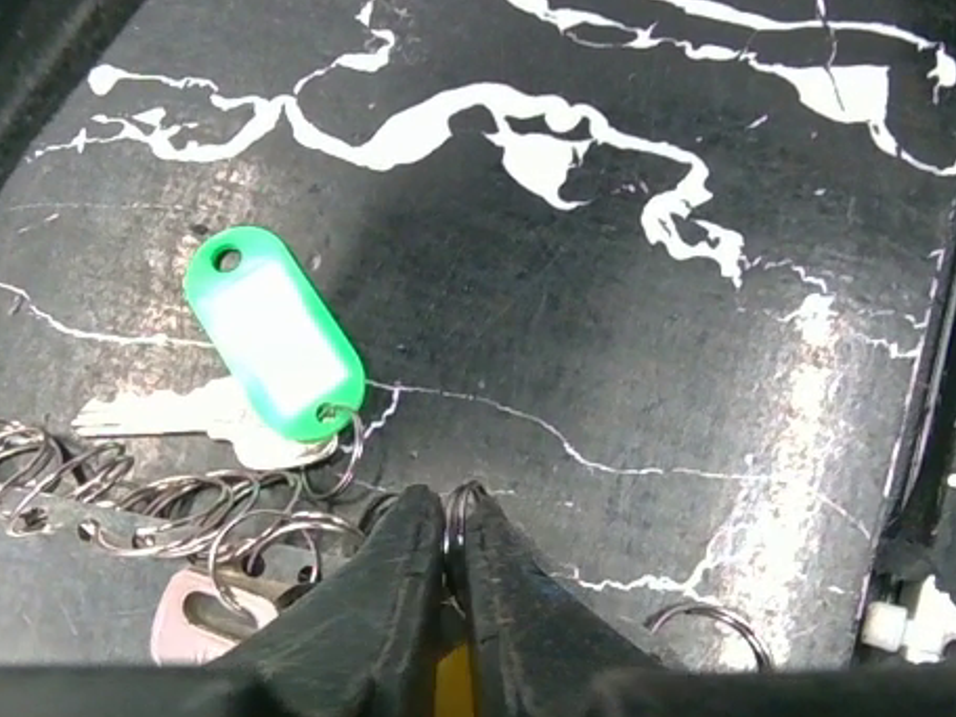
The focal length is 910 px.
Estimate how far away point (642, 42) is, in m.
0.186
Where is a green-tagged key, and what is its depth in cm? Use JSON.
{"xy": [281, 342], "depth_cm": 17.4}
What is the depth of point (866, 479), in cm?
16.2
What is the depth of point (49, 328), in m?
0.183
